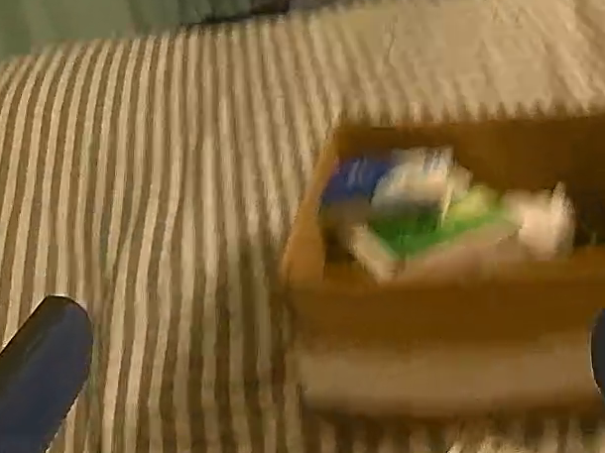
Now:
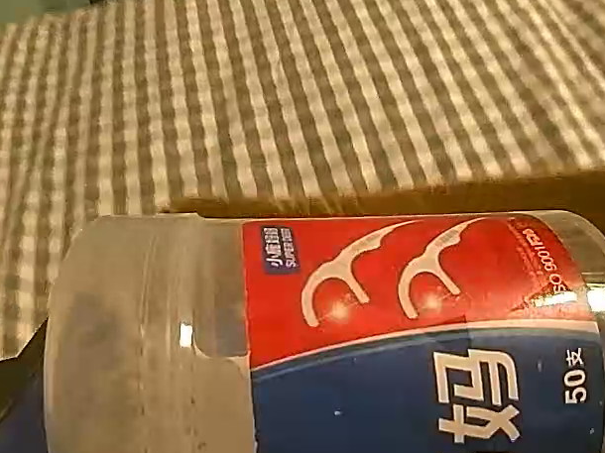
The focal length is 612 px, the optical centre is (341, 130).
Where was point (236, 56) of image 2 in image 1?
[352, 67]
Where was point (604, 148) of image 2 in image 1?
out of view
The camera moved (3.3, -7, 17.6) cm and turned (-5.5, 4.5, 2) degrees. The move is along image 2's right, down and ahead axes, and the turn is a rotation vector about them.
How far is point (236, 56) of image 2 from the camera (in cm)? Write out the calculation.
Match in image 1: (352, 67)
Lens distortion: small
Corrected for the turn = (352, 67) rotated by (5.5, -4.5, -2) degrees = (300, 7)
Disparity in x = 300 - 236 = 64 px
Pixels from centre = 300 - 341 = -41 px
Depth = (focal length · move right - pixels from centre · move ahead) / disparity = (612 · 3.3 - (-41) · 17.6) / 64 = (2019.6 - (-721.6)) / 64 = 2741.2 / 64 = 42.8 cm
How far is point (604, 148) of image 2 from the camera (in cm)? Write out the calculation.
Match in image 1: out of view, so can't triangulate
Depth ≈ 34.8 cm
